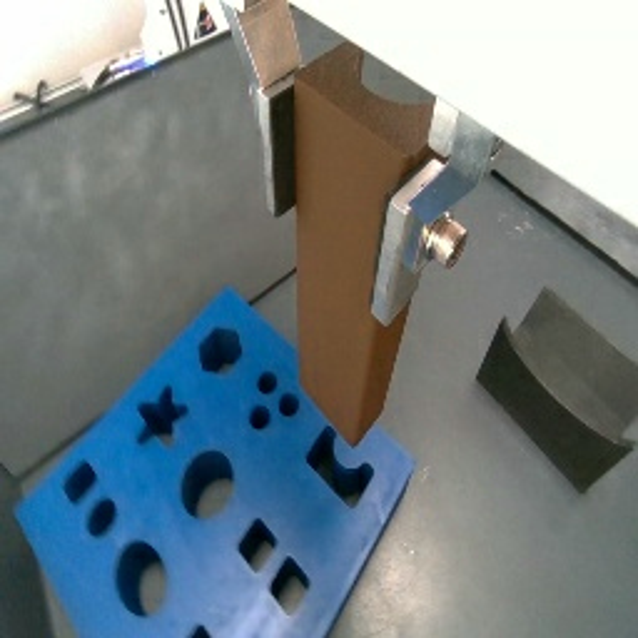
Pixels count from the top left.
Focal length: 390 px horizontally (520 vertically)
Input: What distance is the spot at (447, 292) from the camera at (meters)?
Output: 0.465 meters
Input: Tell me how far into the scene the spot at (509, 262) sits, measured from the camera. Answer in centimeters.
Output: 48.4 centimeters
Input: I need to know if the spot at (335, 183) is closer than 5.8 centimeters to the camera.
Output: no
